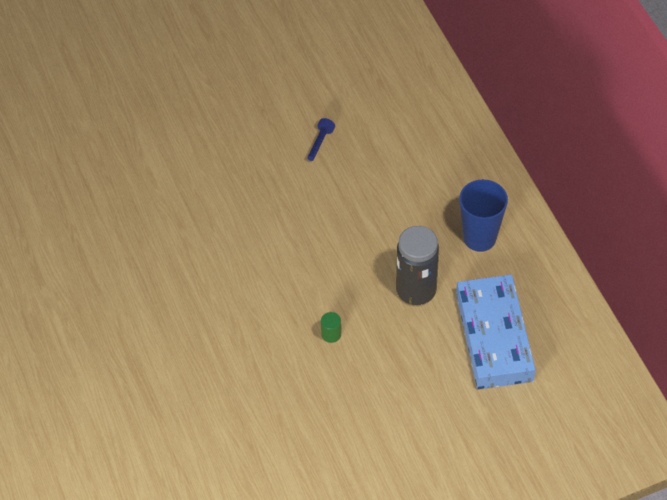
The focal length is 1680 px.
From the lens, the jar near 417,265 is about 8 ft away.
As far as I can tell, the cup near 482,213 is 9 ft from the camera.
From the lens, the bolt near 324,129 is about 9 ft away.
The range offset of the spot at 538,179 beyond the box near 495,332 is 3 ft.
As for the spot at 527,345 and the spot at 613,59, the farther away is the spot at 613,59.
Taking depth into account, the bolt near 324,129 and the cup near 482,213 are 1 ft apart.
The spot at 80,336 lies at a distance from the spot at 527,345 of about 2 ft.
